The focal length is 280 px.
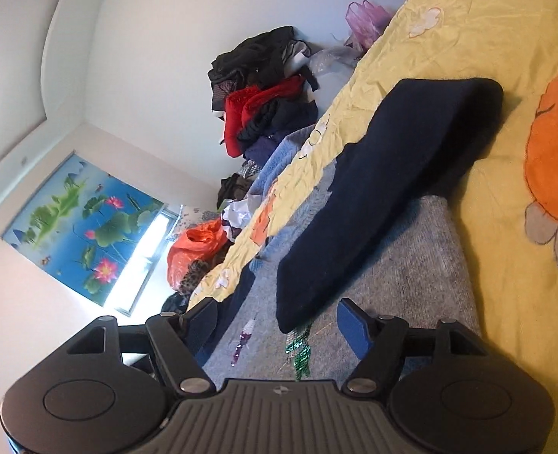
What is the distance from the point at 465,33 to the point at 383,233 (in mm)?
200

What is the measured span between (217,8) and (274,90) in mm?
981

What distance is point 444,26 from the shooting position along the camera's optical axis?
0.203 metres

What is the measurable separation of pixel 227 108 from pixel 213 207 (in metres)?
1.491

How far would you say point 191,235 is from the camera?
3.697ft

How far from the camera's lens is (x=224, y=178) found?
9.807ft

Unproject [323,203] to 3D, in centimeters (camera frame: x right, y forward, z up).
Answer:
(4.8, 29.9, 2.5)

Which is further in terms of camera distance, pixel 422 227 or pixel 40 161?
pixel 40 161

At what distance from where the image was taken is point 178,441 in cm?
3.7

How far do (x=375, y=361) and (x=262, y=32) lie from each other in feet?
7.605

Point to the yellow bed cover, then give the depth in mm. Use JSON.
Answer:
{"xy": [474, 50], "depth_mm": 146}

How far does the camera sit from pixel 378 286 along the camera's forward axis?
0.490 ft

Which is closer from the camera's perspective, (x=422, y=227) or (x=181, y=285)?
(x=422, y=227)

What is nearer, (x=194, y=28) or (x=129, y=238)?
(x=194, y=28)

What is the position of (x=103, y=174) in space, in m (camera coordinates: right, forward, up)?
(-1.817, 2.497, 0.553)

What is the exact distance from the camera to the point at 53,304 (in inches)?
66.22

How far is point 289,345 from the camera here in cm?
21.5

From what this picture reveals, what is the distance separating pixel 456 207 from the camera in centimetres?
12.1
